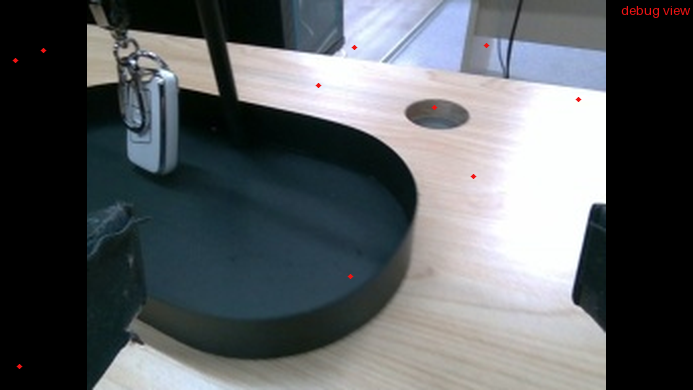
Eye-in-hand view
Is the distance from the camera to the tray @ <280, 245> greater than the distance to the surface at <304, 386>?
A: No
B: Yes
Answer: B: Yes
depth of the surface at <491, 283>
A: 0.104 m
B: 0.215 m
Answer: B: 0.215 m
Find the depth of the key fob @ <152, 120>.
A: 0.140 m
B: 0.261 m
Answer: B: 0.261 m
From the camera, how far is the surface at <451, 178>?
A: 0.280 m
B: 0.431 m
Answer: A: 0.280 m
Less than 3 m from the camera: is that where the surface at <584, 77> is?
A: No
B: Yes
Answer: B: Yes
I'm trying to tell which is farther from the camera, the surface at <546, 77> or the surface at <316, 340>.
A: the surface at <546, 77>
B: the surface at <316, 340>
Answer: A: the surface at <546, 77>
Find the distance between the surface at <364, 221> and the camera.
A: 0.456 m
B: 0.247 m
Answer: B: 0.247 m
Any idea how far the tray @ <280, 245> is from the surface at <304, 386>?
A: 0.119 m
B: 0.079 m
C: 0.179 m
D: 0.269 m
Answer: B: 0.079 m
